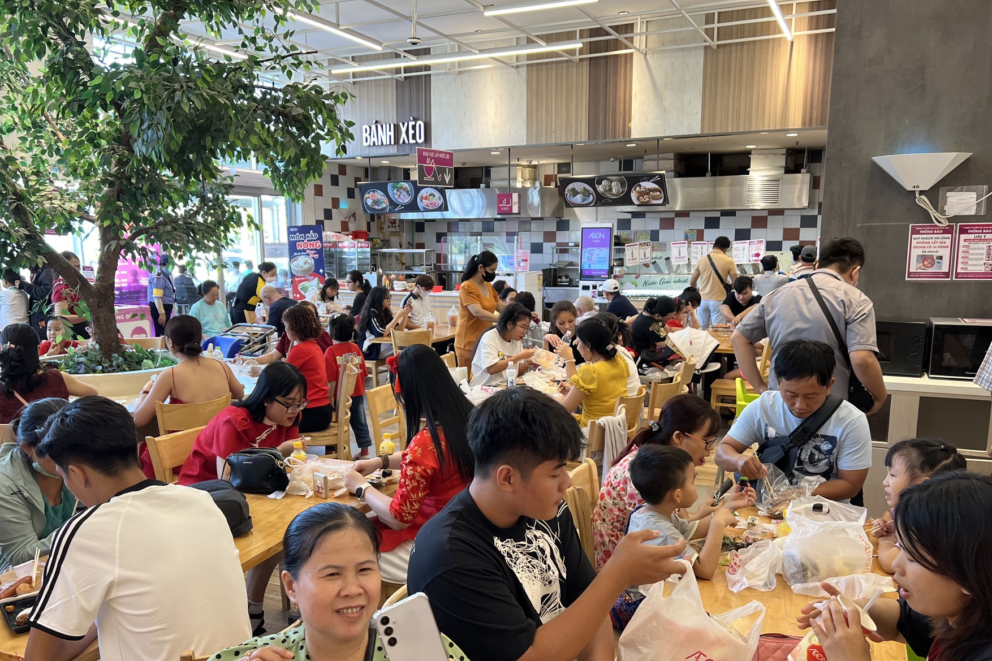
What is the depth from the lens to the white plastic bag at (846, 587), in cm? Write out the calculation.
Opposite edges: (794, 592), (894, 584)
Real span parallel to the image plane ≈ 26.4 cm
Apparent span = √((894 − 794)² + (592 − 584)²) = 100 px
Focal length ≈ 750 px
Depth = focal length × real span ÷ apparent span = 750 × 26.4 ÷ 100 = 198.0 cm
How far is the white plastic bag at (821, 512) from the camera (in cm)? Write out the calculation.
Opposite edges: (787, 510), (866, 511)
Real span parallel to the image plane ≈ 24.5 cm
Apparent span = √((866 − 787)² + (511 − 510)²) = 79 px
Depth = focal length × real span ÷ apparent span = 750 × 24.5 ÷ 79 = 232.6 cm
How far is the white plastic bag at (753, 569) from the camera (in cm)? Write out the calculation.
Opposite edges: (726, 570), (779, 570)
Real span parallel to the image plane ≈ 15.3 cm
Apparent span = 779 − 726 = 53 px
Depth = focal length × real span ÷ apparent span = 750 × 15.3 ÷ 53 = 216.5 cm
